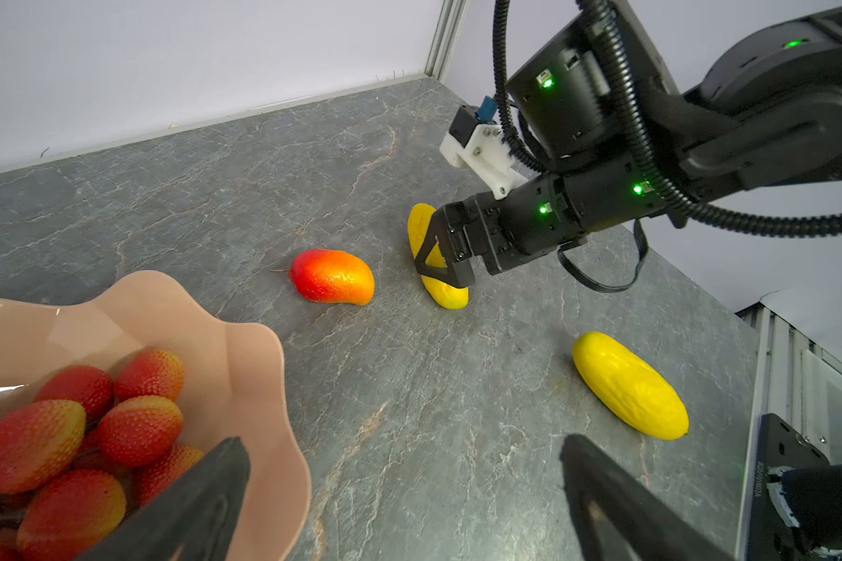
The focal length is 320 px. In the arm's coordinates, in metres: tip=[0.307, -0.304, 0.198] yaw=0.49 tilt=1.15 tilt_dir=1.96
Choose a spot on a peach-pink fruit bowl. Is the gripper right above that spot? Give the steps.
Peach-pink fruit bowl: at (243, 350)
Spot straight below the gripper: (338, 511)
Offset right in the image ≈ -0.081 m
Offset up in the image ≈ 0.085 m
Image right, in the arm's axes = (cos(yaw), sin(yaw)) = (cos(0.49), sin(0.49)) = (0.882, 0.471)
Image up, in the arm's axes = (-sin(yaw), cos(yaw)) = (-0.471, 0.882)
Move = offset right · image right + offset up · image up = -0.081 · (0.882, 0.471) + 0.085 · (-0.471, 0.882) = (-0.111, 0.037) m
Target = tip + move = (0.307, -0.304) + (-0.111, 0.037) = (0.196, -0.267) m
Length of the move = √((-0.111)² + 0.037²) = 0.117 m
Lined up (within 0.02 m)? 0.117 ≥ 0.02, so no
